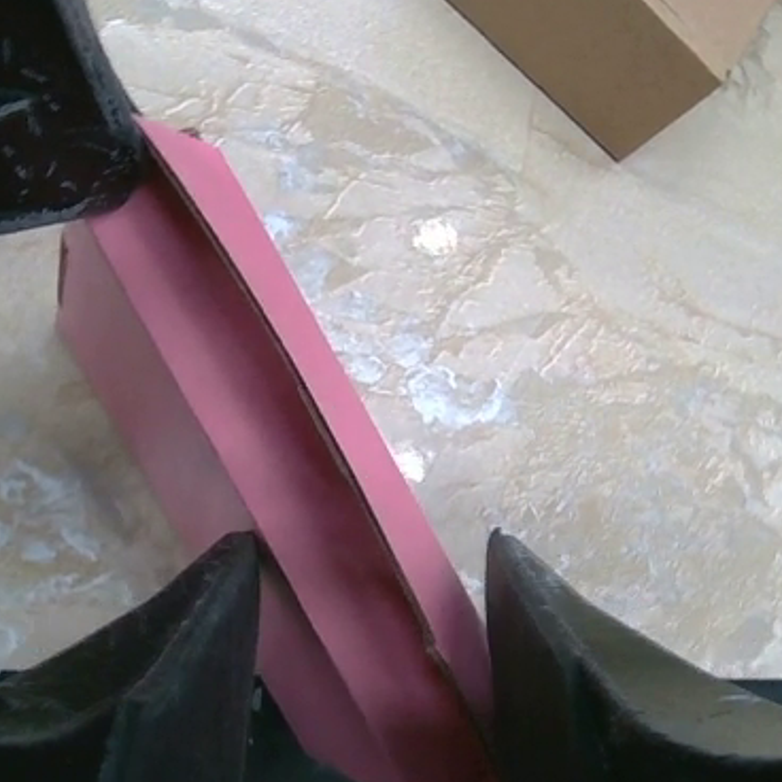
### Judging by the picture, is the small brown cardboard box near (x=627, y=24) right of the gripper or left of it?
right

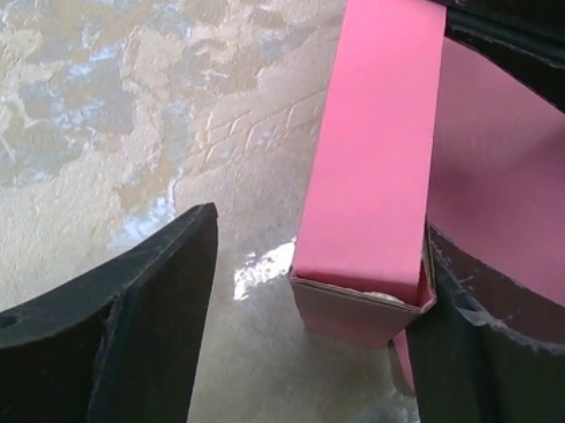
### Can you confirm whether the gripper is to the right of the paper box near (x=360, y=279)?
no

